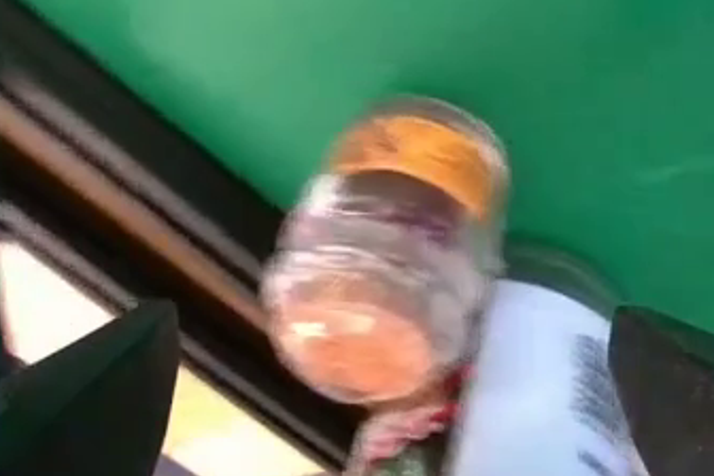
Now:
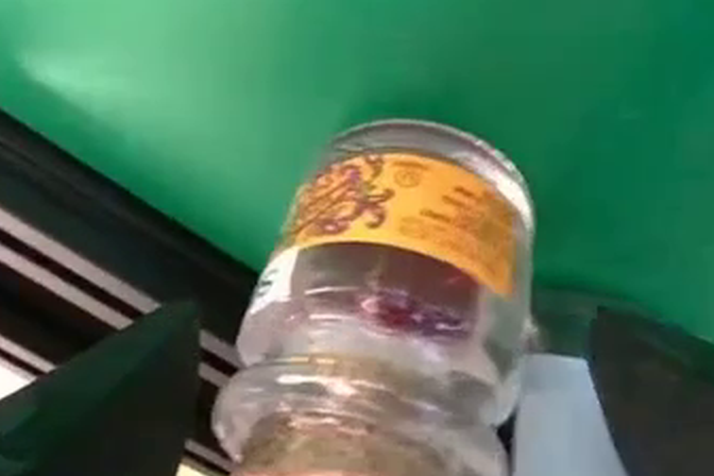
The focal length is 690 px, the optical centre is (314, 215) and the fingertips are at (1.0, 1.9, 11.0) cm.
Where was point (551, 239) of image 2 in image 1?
[523, 199]
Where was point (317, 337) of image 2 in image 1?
[349, 221]
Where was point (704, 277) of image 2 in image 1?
[630, 236]
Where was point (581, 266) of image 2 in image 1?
[542, 223]
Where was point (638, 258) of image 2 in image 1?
[583, 218]
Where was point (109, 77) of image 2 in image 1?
[196, 51]
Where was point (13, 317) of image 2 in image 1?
[110, 260]
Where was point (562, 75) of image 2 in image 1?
[529, 69]
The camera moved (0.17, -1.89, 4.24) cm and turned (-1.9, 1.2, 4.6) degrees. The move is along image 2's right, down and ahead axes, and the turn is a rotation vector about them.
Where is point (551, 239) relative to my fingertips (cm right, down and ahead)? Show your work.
Match in image 1: (523, 199)
Lens distortion: small
Without the rotation = (523, 199) rotated by (1.9, -1.2, -4.6) degrees = (505, 160)
Disparity in y = 160 - 239 = -79 px
Pixels from centre = 160 - 215 = -55 px
Depth = (focal length * move down - pixels from centre * move ahead) / disparity = (690 * (-1.89) - (-55) * 4.24) / (-79) = (-1304.1 - (-233.2)) / (-79) = -1070.9 / (-79) = 13.6 cm
Right of the camera = (x - centre x) * depth / focal length = (551 - 314) * 13.6 / 690 = 4.7 cm
Down from the camera = (y - centre y) * depth / focal length = (239 - 215) * 13.6 / 690 = 0.5 cm
From the fingertips = (right, down, depth) - fingertips = (4.7, 0.5, 13.6) - (1.0, 1.9, 11.0) = (3.7, -1.4, 2.6) cm
Between the fingers? no
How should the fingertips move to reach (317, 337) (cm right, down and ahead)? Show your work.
Match in image 1: (349, 221)
Lens distortion: small
Without the rotation = (349, 221) rotated by (1.9, -1.2, -4.6) degrees = (334, 196)
Disparity in y = 196 - 337 = -141 px
Pixels from centre = 196 - 215 = -19 px
Depth = (focal length * move down - pixels from centre * move ahead) / disparity = (690 * (-1.89) - (-19) * 4.24) / (-141) = (-1304.1 - (-80.56)) / (-141) = -1223.54 / (-141) = 8.7 cm
Right of the camera = (x - centre x) * depth / focal length = (317 - 314) * 8.7 / 690 = 0.0 cm
Down from the camera = (y - centre y) * depth / focal length = (337 - 215) * 8.7 / 690 = 1.5 cm
From the fingertips = (right, down, depth) - fingertips = (0.0, 1.5, 8.7) - (1.0, 1.9, 11.0) = (-1.0, -0.4, -2.3) cm
Between the fingers? maybe
